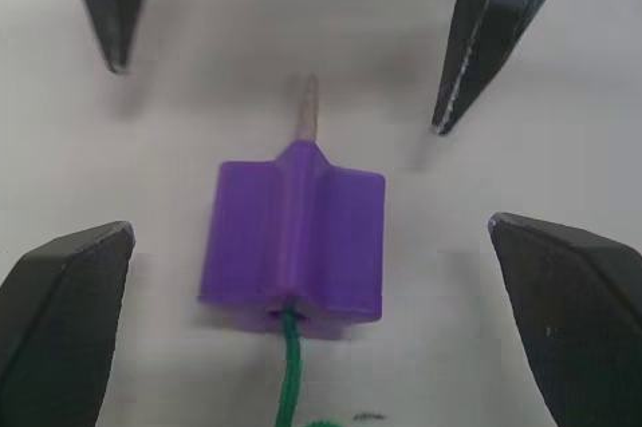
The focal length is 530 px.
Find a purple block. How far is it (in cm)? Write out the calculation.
Location: (296, 236)
Edge pixels: (211, 229), (382, 243)
Apparent size = √((382 − 211)² + (243 − 229)²) = 172 px
Physical size ≈ 3.1 cm
Depth = focal length × physical size ÷ apparent size = 530 × 3.1 ÷ 172 = 9.6 cm
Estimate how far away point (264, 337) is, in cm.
10.5
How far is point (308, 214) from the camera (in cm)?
9.3
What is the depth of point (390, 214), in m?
0.116
